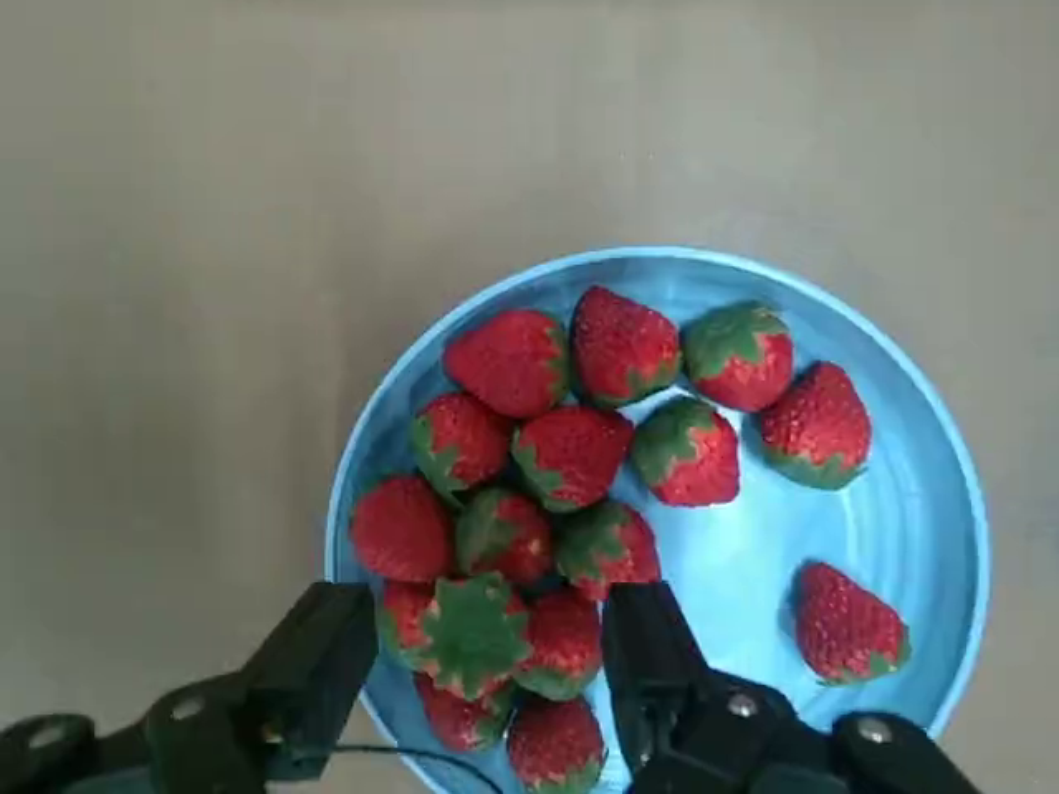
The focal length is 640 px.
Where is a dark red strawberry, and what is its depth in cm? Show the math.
Location: (561, 480)
Endpoints: (527, 480), (630, 425)
Span in the image = √((630 − 527)² + (480 − 425)²) = 117 px
Real span ≈ 3.6 cm
Distance = focal length × real span / span in the image = 640 × 3.6 / 117 = 19.7 cm
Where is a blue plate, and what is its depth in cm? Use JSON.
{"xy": [927, 497], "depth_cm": 19.2}
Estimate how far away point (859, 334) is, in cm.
17.9
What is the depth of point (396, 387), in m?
0.194
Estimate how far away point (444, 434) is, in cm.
18.7
